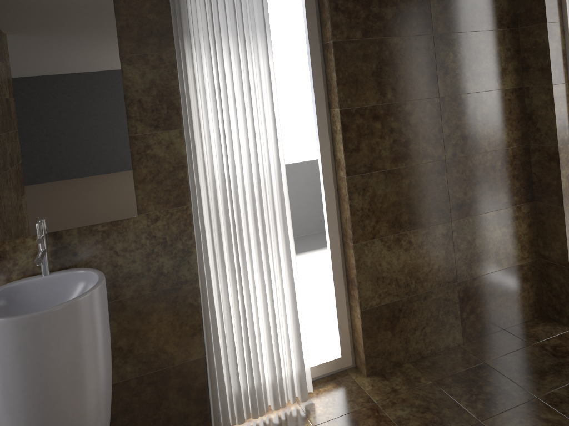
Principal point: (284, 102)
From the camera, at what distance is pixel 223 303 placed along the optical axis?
223cm

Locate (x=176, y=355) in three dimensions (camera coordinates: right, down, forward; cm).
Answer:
(-49, 116, 219)

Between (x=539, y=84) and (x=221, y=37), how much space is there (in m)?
1.90

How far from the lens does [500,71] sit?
113 inches

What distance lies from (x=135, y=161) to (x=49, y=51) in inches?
23.3

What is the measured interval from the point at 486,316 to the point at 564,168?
0.98 m

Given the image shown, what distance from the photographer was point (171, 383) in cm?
219

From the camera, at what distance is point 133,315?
7.00 ft

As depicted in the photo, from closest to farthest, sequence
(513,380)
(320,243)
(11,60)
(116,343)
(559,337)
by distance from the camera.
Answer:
1. (11,60)
2. (116,343)
3. (513,380)
4. (559,337)
5. (320,243)

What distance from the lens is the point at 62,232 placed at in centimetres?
204

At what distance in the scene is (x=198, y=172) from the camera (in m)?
2.20

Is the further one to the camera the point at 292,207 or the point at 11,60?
the point at 292,207

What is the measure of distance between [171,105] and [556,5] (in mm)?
2239

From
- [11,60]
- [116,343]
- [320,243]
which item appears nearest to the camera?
[11,60]

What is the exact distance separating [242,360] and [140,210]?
0.86 m

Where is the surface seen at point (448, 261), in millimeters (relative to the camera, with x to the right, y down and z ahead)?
(933, 904, 2729)

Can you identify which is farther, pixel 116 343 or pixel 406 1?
pixel 406 1

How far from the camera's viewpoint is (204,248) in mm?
2196

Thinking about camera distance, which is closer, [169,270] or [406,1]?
[169,270]

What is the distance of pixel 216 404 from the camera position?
86.5 inches

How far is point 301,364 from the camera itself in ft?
7.68

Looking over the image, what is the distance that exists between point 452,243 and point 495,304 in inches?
19.7

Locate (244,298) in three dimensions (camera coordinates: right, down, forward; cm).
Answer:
(-19, 93, 229)
